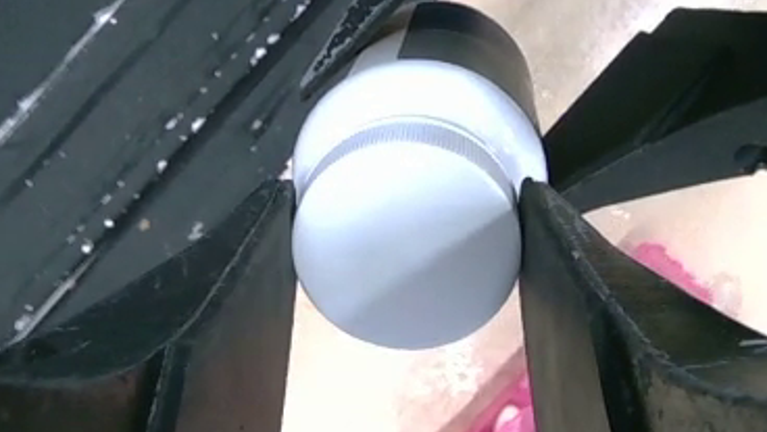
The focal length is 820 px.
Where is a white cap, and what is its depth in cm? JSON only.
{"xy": [415, 155], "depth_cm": 13.1}
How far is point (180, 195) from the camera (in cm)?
36.1
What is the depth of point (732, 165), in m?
0.150
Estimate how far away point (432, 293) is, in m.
0.137
